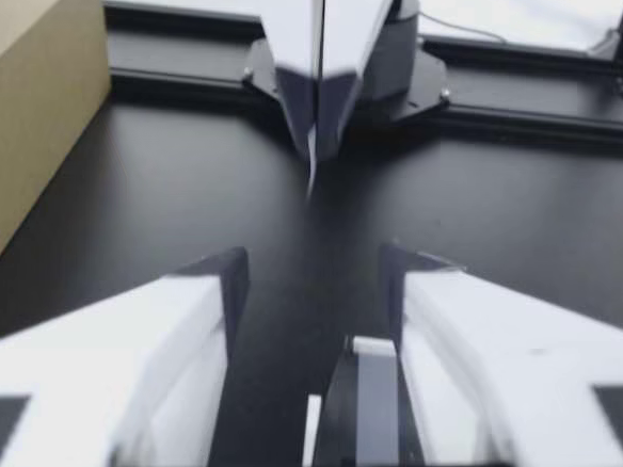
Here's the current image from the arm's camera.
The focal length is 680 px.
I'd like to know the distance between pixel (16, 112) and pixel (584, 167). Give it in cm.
Looks like 46.7 cm.
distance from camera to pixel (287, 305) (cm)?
Close to 44.9 cm.
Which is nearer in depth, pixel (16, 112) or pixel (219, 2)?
Closer: pixel (16, 112)
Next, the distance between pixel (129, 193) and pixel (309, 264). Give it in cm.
~15.6 cm
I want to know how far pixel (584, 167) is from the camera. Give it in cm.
The camera is 60.7 cm from pixel (584, 167).
